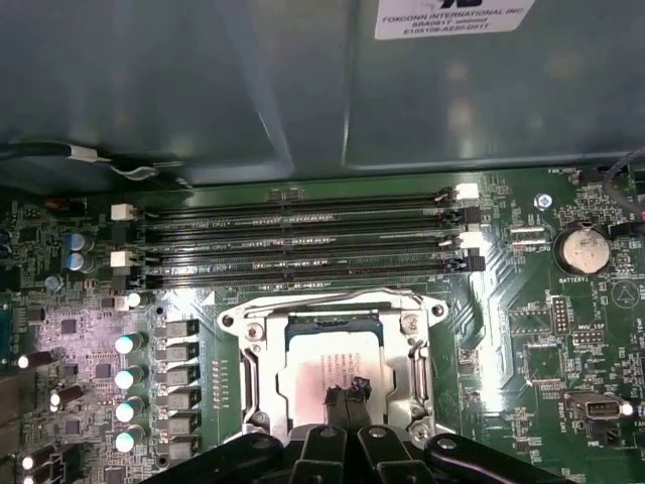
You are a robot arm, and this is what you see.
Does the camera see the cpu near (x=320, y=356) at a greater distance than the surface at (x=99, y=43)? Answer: yes
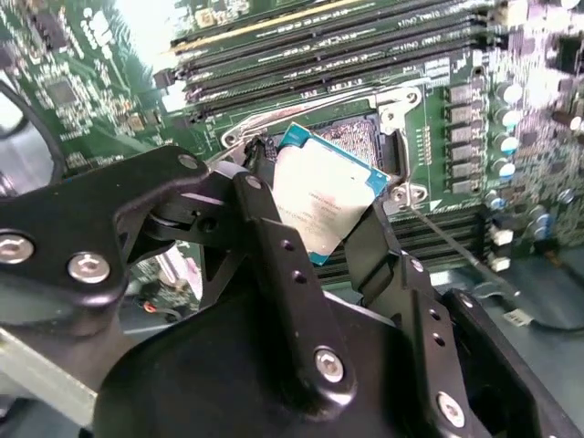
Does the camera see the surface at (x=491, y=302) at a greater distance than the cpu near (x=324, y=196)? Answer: yes
